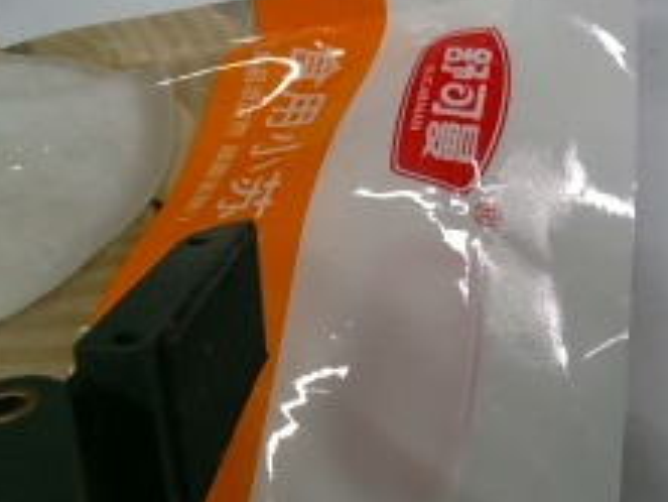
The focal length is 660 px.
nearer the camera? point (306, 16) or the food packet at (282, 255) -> The food packet at (282, 255).
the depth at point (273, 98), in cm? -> Approx. 16 cm.
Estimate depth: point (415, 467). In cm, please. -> Approx. 11 cm.
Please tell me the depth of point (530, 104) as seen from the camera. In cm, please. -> Approx. 13 cm.
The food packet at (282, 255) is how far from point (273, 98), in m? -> Approx. 0.05 m.
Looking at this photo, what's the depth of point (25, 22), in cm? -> Approx. 24 cm.
